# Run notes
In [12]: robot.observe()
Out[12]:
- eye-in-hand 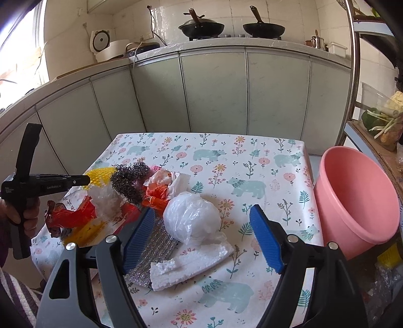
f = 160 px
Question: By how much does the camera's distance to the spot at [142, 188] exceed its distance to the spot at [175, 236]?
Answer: around 2.0 inches

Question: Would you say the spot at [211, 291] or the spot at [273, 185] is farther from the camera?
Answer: the spot at [273, 185]

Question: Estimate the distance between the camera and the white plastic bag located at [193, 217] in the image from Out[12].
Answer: around 6.2 inches

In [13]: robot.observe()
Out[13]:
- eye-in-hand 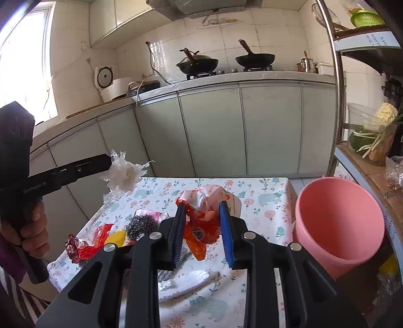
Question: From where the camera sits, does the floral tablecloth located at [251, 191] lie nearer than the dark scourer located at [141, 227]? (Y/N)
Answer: N

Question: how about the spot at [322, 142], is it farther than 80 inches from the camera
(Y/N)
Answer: N

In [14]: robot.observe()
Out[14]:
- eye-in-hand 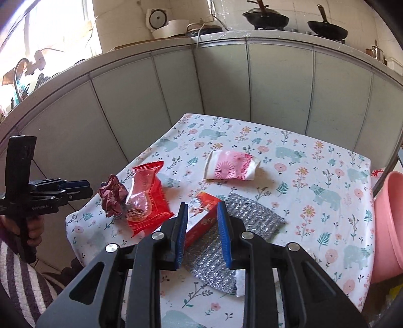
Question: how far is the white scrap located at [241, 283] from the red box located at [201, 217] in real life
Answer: around 3.6 inches

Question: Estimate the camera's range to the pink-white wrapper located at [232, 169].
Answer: around 9.4 inches

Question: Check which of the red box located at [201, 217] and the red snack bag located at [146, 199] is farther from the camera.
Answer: the red snack bag

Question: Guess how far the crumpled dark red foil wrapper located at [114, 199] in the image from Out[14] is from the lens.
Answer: around 7.9 inches

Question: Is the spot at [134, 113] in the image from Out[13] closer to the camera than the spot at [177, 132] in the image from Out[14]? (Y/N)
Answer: N

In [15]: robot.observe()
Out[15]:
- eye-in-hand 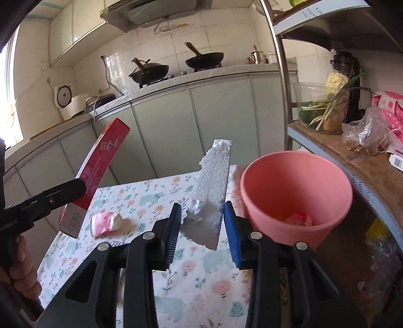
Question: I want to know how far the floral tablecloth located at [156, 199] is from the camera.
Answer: around 14.1 inches

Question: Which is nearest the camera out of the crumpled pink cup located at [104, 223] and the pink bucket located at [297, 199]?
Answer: the crumpled pink cup

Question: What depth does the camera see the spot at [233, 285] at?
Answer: around 6.0 inches

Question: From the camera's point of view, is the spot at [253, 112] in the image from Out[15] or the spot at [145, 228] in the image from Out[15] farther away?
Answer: the spot at [253, 112] in the image from Out[15]

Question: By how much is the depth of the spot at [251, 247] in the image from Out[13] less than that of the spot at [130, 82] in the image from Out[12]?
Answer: 32.8 inches

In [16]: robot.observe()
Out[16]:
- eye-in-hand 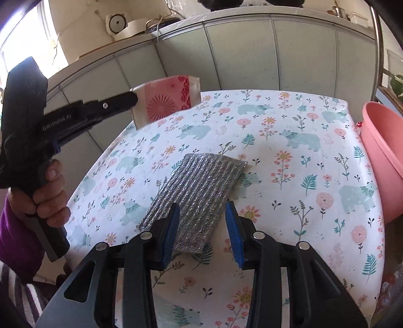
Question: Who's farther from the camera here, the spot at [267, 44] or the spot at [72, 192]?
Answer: the spot at [267, 44]

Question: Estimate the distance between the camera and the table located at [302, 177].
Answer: around 6.2 inches

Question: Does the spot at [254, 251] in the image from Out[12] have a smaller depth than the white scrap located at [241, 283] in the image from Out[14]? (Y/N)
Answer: N

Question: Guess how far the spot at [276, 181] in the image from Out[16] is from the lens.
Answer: around 6.5 inches

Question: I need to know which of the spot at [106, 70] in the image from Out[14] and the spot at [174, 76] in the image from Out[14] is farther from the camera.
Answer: the spot at [174, 76] in the image from Out[14]

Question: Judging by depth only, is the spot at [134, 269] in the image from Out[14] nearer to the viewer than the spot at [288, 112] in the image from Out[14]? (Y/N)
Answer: Y

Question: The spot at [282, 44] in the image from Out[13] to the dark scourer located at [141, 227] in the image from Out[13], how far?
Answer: around 66.2 inches

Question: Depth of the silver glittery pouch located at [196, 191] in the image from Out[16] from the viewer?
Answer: around 6.9 inches

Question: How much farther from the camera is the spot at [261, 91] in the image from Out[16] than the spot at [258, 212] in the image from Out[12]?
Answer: 7.7 inches

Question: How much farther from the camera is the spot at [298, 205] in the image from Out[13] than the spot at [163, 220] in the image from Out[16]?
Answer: 5.7 inches

